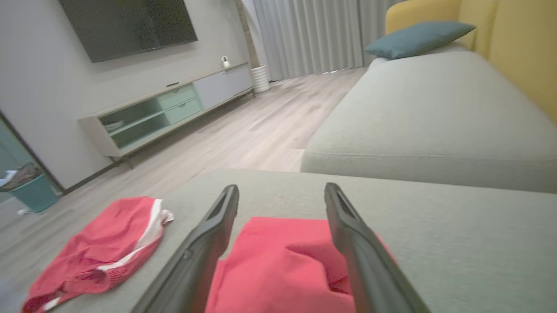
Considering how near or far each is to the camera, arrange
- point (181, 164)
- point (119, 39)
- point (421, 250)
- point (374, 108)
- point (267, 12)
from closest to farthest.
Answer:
point (421, 250), point (374, 108), point (181, 164), point (119, 39), point (267, 12)

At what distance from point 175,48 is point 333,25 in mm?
2230

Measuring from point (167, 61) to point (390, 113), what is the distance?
2.620 meters

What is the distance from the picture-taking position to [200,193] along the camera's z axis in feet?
1.515

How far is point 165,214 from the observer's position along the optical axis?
390mm

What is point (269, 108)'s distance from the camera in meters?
2.401

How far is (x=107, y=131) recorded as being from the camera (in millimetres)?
1661

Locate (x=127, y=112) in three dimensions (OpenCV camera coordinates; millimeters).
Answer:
(-1342, -550, 1870)

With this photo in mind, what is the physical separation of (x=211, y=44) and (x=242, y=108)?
979 mm

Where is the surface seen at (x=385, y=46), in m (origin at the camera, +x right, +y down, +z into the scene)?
(0.671, -0.808, 1.333)

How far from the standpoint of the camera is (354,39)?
3067 mm

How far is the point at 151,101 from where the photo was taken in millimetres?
2005

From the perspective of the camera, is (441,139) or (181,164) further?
(181,164)

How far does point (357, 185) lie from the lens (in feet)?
1.162

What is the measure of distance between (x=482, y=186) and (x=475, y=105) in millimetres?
253

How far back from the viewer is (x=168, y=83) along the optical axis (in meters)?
2.407

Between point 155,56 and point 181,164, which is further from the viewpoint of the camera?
point 155,56

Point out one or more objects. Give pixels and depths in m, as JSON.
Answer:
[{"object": "TV cabinet", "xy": [165, 113], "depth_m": 2.052}]
